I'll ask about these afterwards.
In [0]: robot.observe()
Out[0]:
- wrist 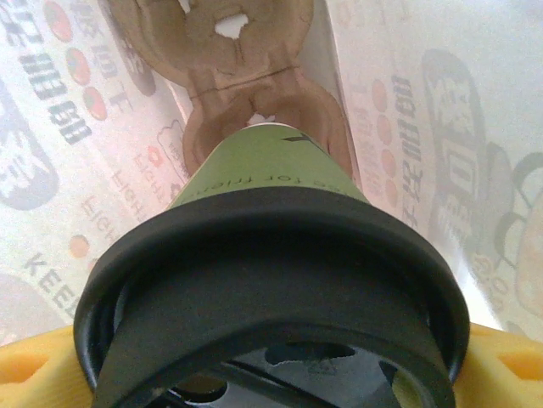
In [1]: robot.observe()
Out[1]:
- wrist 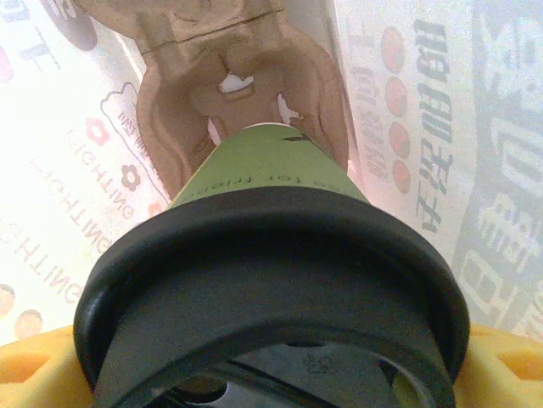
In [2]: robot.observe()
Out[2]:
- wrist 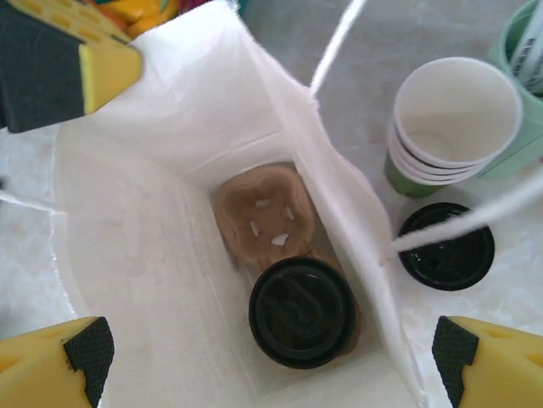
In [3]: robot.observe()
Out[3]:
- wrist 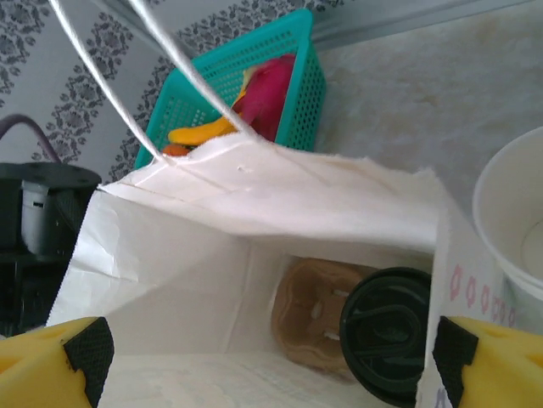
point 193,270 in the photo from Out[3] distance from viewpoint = 285 millimetres
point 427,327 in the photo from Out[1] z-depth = 62 millimetres
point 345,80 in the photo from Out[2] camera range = 438 millimetres
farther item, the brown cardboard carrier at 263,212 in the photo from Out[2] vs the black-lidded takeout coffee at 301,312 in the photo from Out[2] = the brown cardboard carrier
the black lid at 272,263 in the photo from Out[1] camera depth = 57 millimetres
